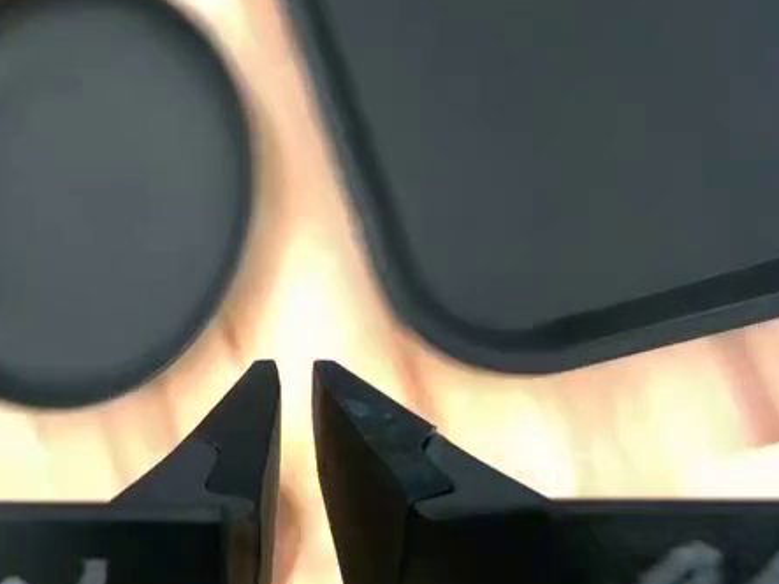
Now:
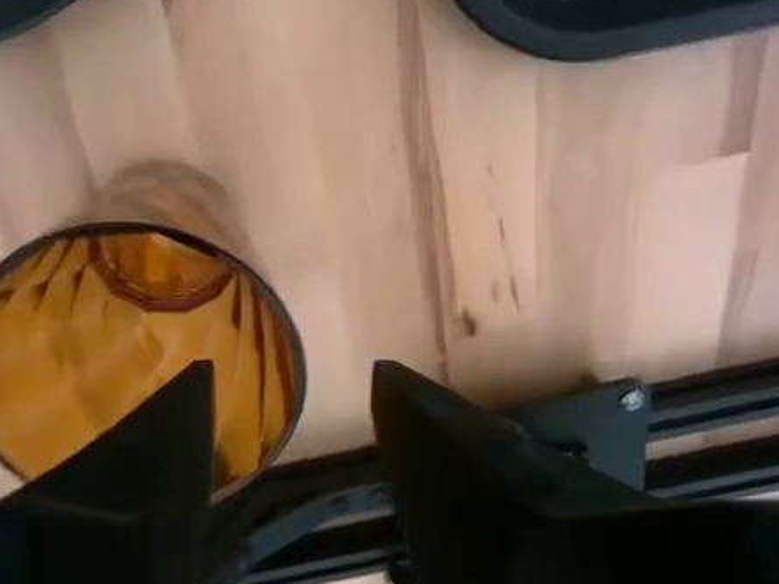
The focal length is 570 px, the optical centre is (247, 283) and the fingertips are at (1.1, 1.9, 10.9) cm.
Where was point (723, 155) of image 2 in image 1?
[763, 444]
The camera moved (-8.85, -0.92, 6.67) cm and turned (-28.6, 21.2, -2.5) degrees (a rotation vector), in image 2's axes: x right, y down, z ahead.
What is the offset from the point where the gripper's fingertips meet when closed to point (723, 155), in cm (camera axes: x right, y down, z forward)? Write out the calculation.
Match in image 1: (763, 444)
Lens distortion: small
With the camera's turn undone = (763, 444) rotated by (28.6, -21.2, 2.5) degrees = (459, 161)
Parallax in x = 459 - 723 = -264 px
Pixels from centre = 459 - 247 = 212 px
Depth = (focal length * move right - pixels from centre * move ahead) / parallax = (570 * (-8.85) - 212 * 6.67) / (-264) = (-5044.5 - 1414.04) / (-264) = -6458.54 / (-264) = 24.5 cm
Right of the camera: about 20.8 cm
Down from the camera: about -5.6 cm
Offset = (right, down, depth) - fingertips = (20.8, -5.6, 24.5) - (1.1, 1.9, 10.9) = (19.7, -7.5, 13.6) cm
Between the fingers? no
